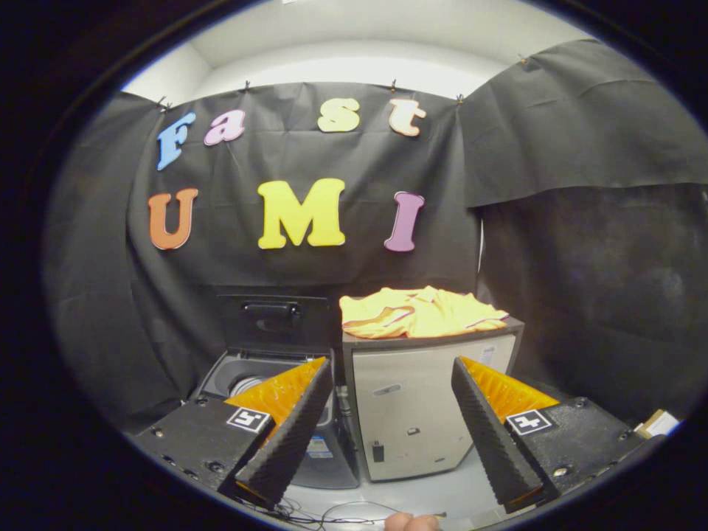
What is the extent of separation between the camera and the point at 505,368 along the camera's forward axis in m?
0.426

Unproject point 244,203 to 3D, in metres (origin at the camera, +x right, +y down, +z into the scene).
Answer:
(-0.490, -0.305, 0.925)

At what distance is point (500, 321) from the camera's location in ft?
1.362

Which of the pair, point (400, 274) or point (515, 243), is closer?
point (515, 243)

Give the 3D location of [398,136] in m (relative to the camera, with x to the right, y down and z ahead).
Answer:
(0.171, -0.673, 0.910)

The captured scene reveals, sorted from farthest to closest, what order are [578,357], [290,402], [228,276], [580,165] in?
[228,276]
[578,357]
[580,165]
[290,402]

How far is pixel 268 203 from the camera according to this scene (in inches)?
36.65

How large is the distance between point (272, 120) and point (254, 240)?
0.656 metres

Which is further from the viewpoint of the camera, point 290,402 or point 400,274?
point 400,274

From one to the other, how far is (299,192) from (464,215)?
71.6 centimetres

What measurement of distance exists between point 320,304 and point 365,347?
0.940ft

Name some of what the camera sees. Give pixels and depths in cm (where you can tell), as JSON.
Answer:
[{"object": "dark top-loading washing machine", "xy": [267, 369], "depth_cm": 66.2}, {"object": "small cardboard box", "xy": [658, 423]}, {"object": "pale cabinet", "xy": [422, 402], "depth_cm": 44.4}]

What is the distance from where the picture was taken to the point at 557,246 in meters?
0.532

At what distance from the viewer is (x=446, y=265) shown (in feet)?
3.241

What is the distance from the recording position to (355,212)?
3.144ft

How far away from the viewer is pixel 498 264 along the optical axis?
82.5 cm

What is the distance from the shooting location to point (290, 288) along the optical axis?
994 mm

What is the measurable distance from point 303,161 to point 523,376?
1.362 m
